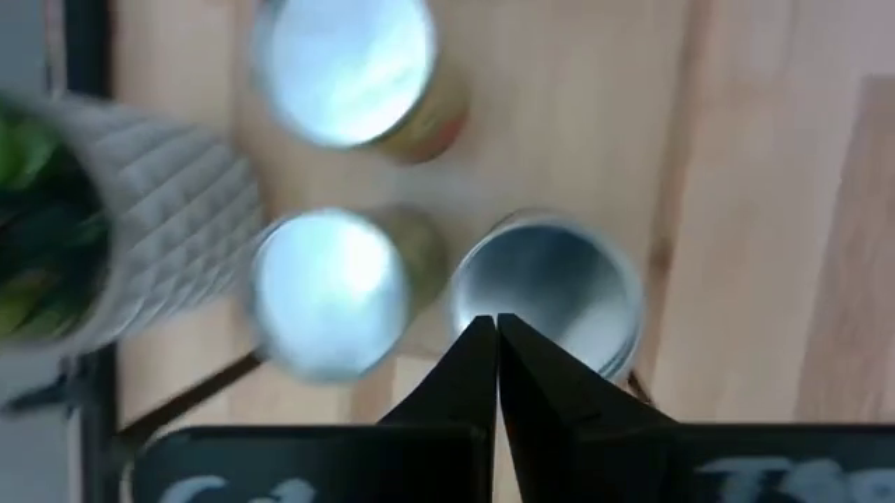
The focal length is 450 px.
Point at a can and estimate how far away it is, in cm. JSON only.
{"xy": [350, 266], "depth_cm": 17.2}
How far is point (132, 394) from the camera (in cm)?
35.9
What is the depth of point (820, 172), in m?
0.269
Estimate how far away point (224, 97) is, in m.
0.317
